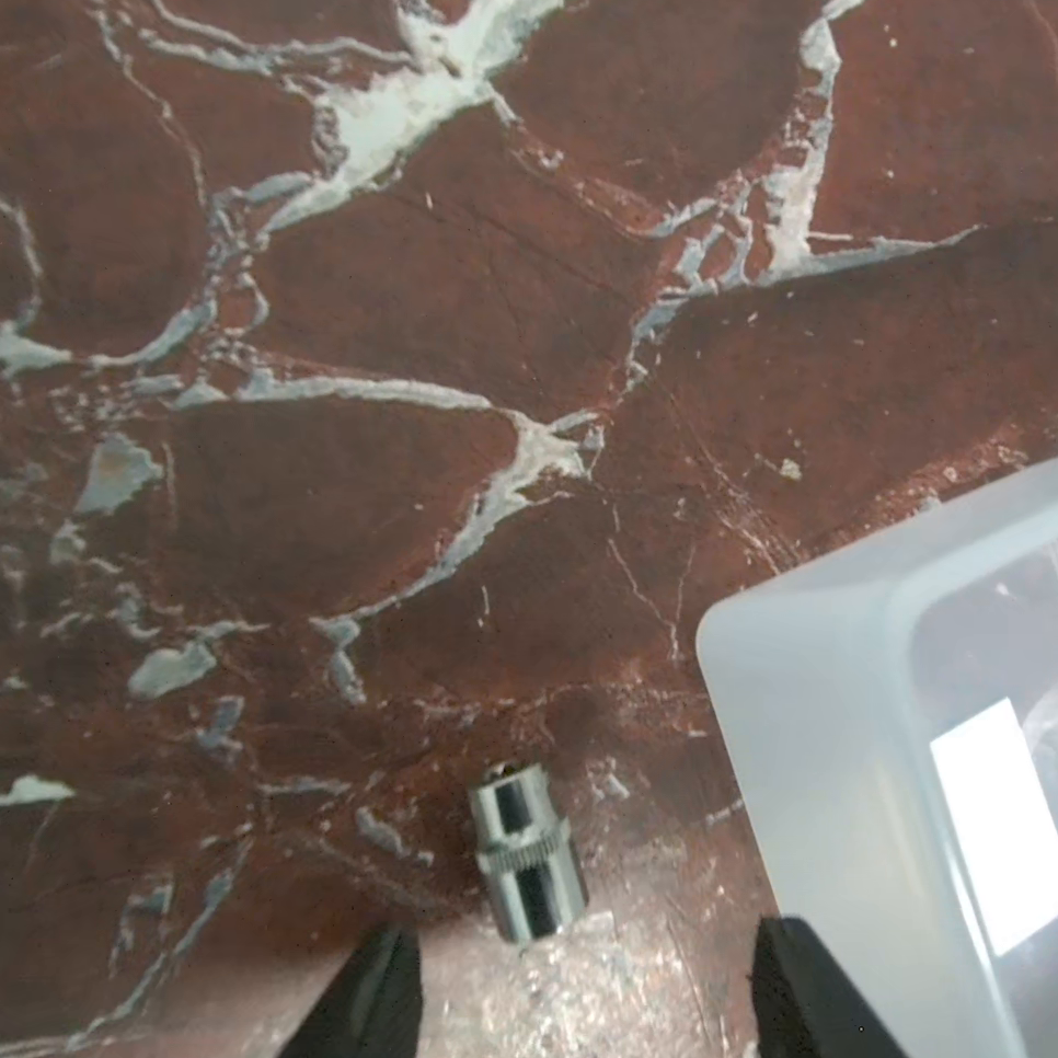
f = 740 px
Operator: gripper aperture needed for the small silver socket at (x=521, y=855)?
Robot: Looks like 0.7 inches.
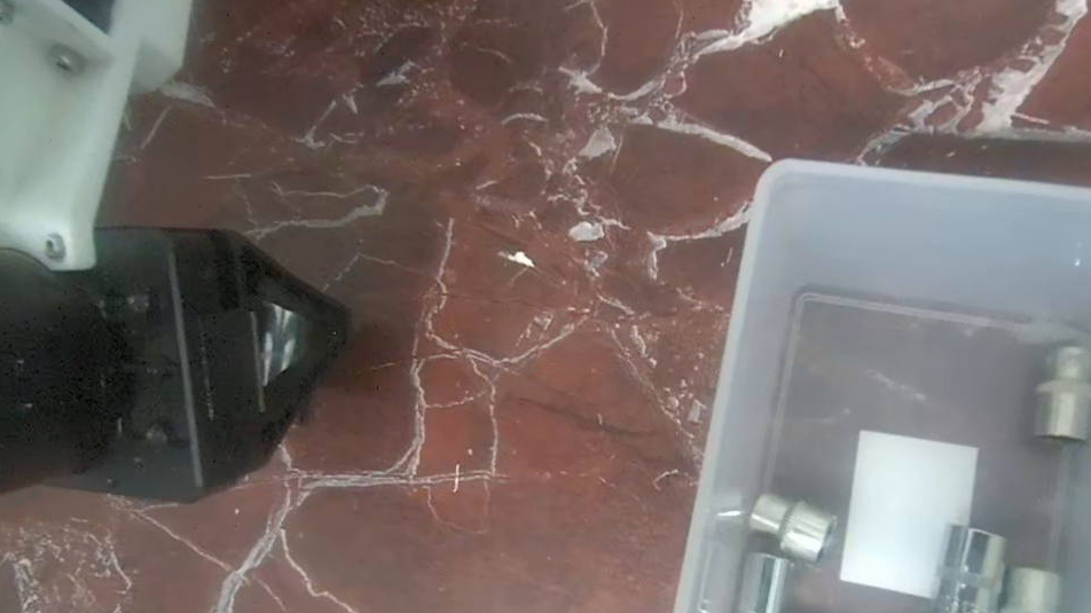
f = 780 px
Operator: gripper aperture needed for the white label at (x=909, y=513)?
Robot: Looks like 1.3 inches.
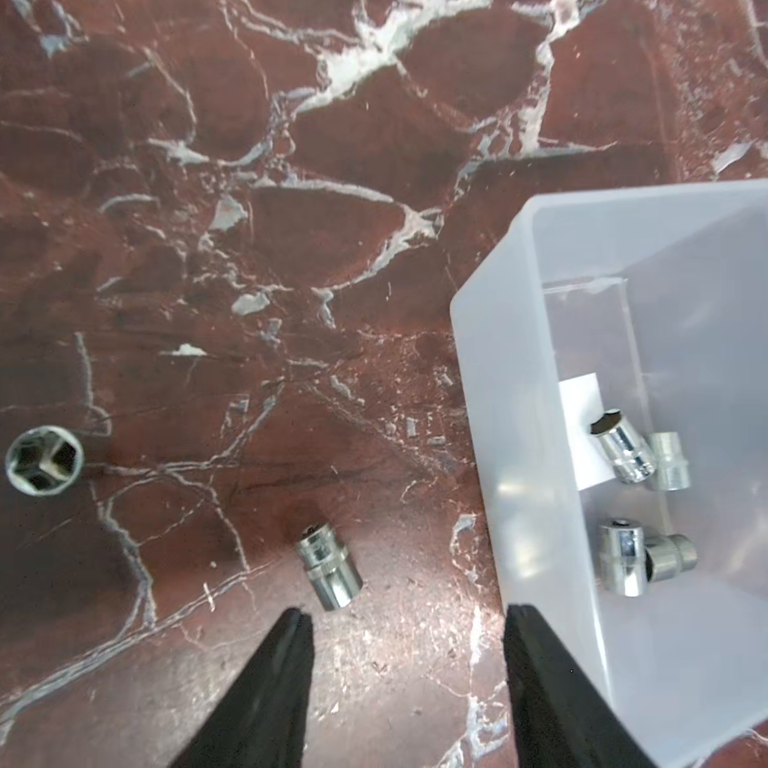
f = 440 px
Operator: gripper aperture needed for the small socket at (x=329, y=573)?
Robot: Looks like 0.7 inches.
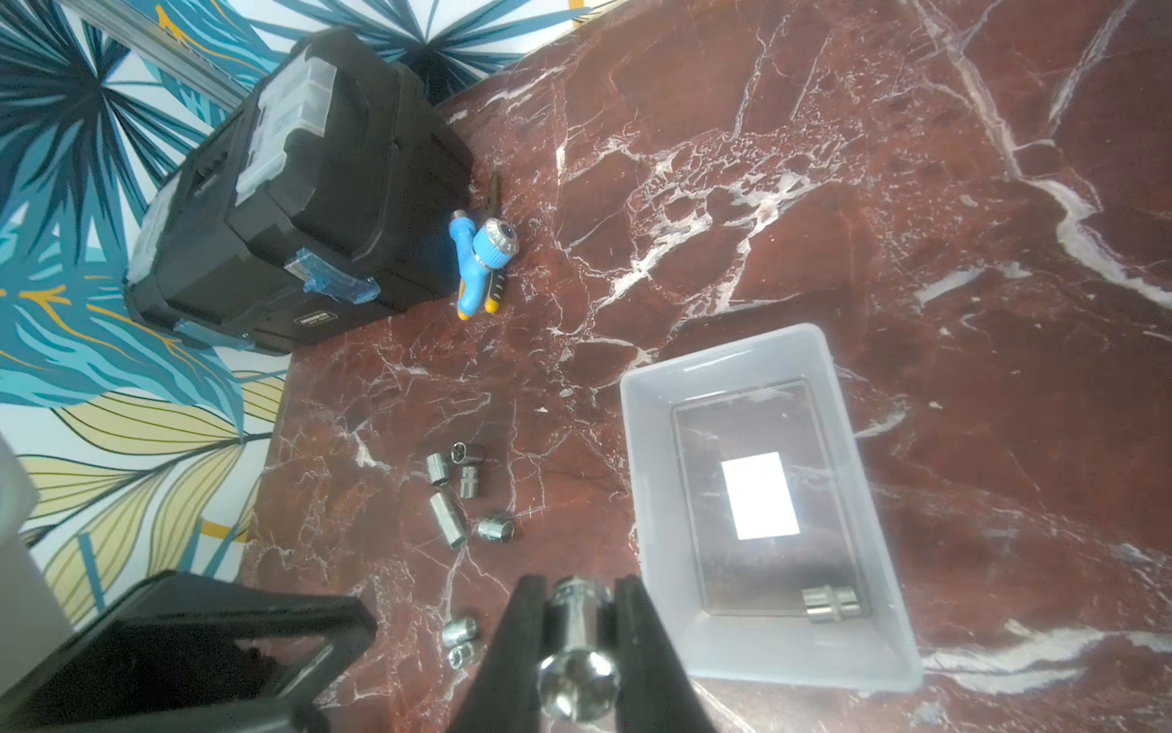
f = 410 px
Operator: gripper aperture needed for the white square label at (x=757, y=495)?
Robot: Looks like 1.4 inches.
